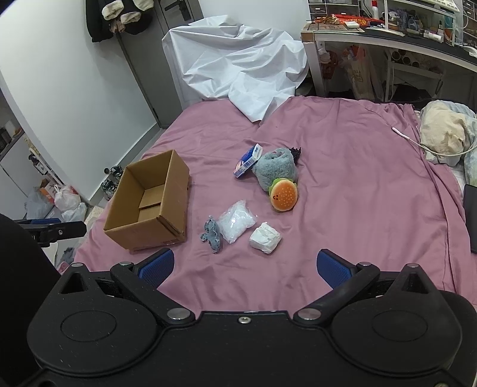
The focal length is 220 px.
Operator: Is a white wad in the frame? Yes or no?
Robot: Yes.
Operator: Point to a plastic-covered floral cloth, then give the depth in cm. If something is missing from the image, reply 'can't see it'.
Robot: can't see it
